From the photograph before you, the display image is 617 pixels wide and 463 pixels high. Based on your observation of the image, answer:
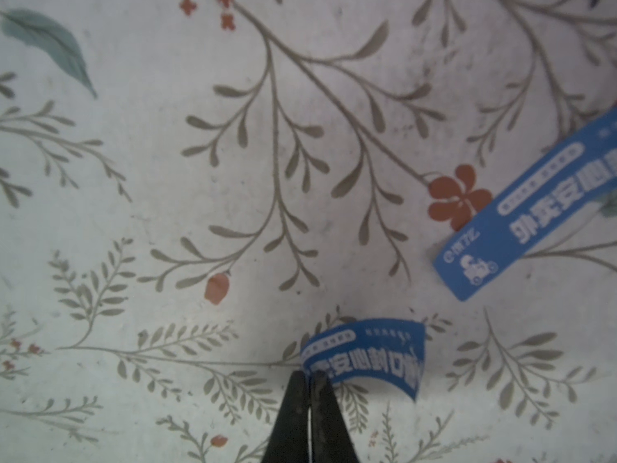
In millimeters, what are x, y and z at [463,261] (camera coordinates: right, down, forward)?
(49, 9, 88)

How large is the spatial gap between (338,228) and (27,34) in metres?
0.10

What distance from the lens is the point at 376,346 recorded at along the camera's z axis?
0.10 metres

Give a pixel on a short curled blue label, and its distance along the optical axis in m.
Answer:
[371, 357], 0.096 m

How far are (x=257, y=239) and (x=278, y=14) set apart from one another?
0.190ft

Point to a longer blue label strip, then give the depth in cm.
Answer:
(583, 191), 8.1 cm

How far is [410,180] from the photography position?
82 millimetres

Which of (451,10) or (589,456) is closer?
(451,10)

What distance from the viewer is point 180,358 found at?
0.10m

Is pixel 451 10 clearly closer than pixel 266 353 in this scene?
Yes

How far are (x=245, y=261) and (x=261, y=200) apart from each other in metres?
0.02

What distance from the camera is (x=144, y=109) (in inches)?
3.10

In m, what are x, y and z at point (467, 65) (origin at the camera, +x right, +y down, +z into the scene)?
(0.043, -0.042, 0.074)

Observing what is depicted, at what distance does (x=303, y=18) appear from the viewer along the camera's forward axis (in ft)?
0.24

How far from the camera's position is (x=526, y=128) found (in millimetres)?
78

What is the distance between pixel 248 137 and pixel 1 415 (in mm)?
140

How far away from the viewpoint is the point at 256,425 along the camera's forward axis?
10.6 cm

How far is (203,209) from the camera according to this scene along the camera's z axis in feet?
0.28

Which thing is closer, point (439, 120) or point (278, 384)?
point (439, 120)
